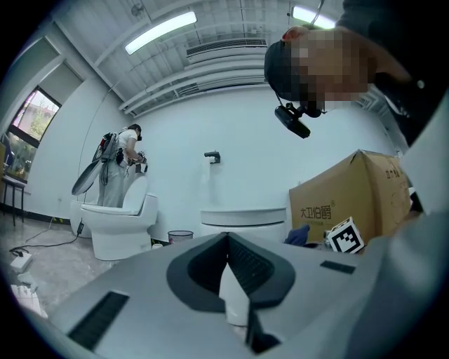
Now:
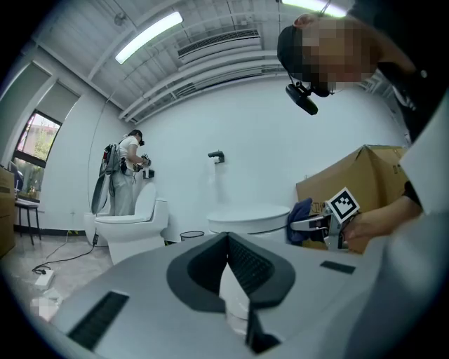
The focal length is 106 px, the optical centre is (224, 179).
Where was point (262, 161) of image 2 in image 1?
[257, 165]
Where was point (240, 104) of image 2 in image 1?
[241, 108]
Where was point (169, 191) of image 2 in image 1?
[161, 187]
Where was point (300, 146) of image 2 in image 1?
[295, 154]
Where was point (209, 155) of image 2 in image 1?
[205, 154]
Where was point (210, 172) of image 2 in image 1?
[205, 171]
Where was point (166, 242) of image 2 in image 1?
[152, 240]
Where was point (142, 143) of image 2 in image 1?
[139, 138]
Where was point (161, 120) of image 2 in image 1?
[161, 116]
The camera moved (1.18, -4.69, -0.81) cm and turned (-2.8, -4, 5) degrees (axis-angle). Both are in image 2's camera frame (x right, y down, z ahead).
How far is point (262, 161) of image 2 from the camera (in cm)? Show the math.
Match in image 1: (257, 165)
Lens distortion: small
With the camera's turn undone = (257, 165) rotated by (2.8, 4, -5) degrees = (264, 156)
Shift in y = 156 - 161 = -5 px, too small to triangulate
Depth ≈ 108.3 cm
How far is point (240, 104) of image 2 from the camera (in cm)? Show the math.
Match in image 1: (241, 108)
Lens distortion: too large to triangulate
Depth ≈ 132.5 cm
